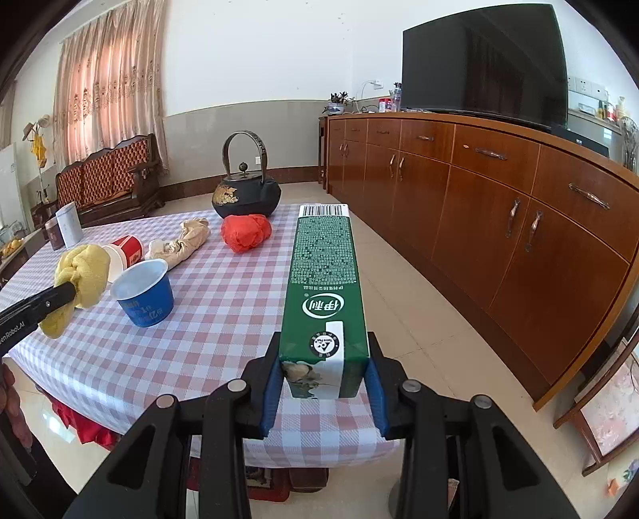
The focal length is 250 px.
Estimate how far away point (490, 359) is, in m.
0.692
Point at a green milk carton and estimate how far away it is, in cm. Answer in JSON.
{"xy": [322, 339], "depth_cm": 9.6}
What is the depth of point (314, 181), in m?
2.686
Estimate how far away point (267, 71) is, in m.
1.840
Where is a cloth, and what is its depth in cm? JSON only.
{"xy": [243, 233], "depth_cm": 33.7}
